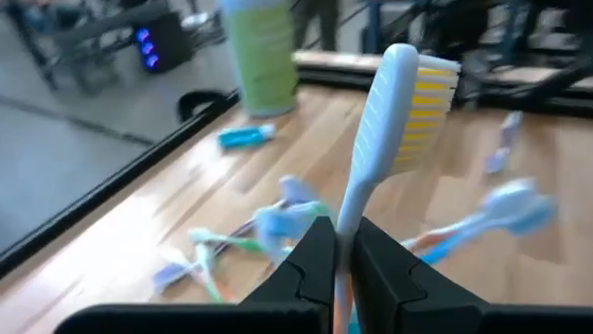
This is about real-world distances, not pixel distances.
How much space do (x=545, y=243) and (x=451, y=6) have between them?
13.79 inches

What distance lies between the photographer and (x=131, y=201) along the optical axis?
49.6cm

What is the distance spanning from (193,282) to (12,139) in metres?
3.55

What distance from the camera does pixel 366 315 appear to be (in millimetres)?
75

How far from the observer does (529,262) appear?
326 mm

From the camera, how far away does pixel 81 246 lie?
17.06 inches

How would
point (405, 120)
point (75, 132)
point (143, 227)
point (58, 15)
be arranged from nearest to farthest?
point (405, 120) < point (143, 227) < point (75, 132) < point (58, 15)

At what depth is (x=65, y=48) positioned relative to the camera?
343.3 centimetres

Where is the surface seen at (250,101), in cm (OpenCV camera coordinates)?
(-8.2, -11.9, 62.8)

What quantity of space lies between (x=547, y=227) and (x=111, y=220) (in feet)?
1.75

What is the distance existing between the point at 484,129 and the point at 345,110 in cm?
23.2

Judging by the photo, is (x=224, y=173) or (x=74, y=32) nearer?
(x=224, y=173)

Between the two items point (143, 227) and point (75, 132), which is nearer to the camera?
point (143, 227)

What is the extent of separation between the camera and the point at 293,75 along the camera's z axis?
0.62 metres

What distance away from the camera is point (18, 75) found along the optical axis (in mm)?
4179

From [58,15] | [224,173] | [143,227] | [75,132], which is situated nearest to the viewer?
[143,227]

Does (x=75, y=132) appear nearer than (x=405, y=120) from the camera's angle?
No

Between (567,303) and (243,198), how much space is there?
36.5 cm

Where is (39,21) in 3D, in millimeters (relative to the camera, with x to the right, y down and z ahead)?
(-2466, -1396, 3381)

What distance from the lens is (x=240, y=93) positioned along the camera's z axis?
646 mm

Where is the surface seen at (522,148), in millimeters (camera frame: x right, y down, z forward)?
(316, -25, 470)

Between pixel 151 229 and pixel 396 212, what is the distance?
0.31 metres

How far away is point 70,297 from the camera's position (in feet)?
1.22
